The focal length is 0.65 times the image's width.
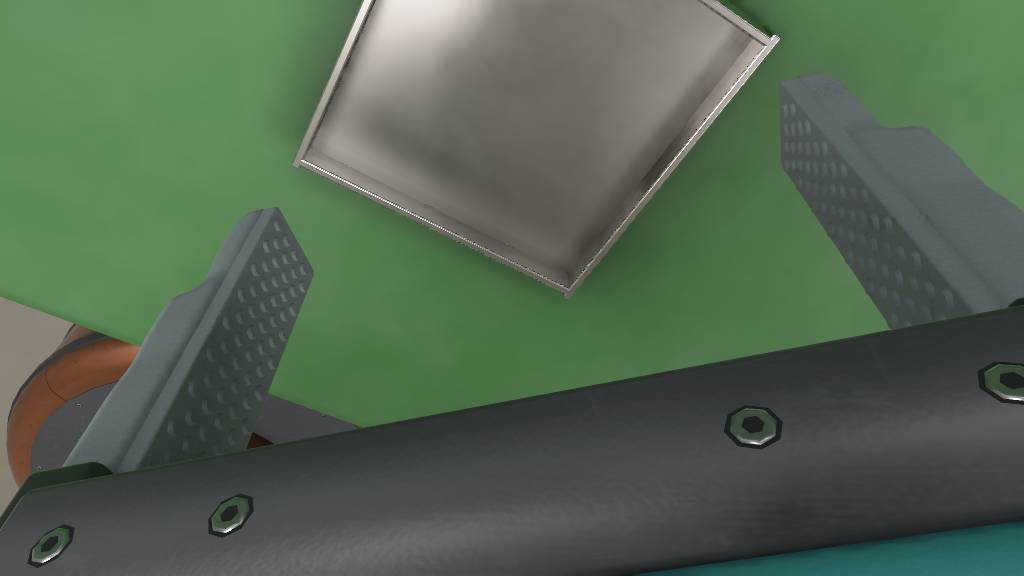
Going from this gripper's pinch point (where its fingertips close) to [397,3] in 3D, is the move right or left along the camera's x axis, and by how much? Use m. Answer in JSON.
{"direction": "left", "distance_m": 0.036}

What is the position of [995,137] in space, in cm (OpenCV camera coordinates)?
(16.4, -5.1, 22.9)

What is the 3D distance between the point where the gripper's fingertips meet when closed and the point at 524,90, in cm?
7.5

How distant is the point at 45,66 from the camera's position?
0.21 metres

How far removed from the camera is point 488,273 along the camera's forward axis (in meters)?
0.26

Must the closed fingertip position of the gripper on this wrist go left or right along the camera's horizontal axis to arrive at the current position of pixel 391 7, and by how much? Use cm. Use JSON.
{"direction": "left", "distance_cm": 3.8}

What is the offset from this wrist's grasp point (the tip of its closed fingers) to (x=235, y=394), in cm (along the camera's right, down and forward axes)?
(-5.3, 4.2, -2.8)

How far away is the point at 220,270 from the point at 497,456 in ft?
0.31

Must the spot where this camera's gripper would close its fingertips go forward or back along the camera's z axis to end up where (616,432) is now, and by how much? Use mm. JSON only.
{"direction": "back", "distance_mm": 89}

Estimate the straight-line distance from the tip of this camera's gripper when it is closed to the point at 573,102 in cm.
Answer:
7.7

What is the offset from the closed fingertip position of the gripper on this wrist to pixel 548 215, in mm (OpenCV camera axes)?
(10, -3, 91)

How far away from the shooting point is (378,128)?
0.22 meters

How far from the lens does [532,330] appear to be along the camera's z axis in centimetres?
28.2

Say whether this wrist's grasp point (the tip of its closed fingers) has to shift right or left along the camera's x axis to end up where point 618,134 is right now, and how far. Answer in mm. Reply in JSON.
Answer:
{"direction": "right", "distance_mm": 33}

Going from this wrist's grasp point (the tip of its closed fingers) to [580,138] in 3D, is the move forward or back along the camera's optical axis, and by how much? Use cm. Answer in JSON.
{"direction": "forward", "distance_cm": 7.3}

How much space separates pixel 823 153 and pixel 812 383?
0.229 ft

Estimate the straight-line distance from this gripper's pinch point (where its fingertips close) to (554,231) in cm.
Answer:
9.6

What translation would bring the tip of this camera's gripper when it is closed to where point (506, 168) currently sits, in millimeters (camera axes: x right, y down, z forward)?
(-5, -18, 80)

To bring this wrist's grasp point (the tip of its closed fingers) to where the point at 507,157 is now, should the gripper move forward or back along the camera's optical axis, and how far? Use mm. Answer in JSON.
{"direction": "forward", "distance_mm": 78}

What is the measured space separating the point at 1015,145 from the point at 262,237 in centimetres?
24.5
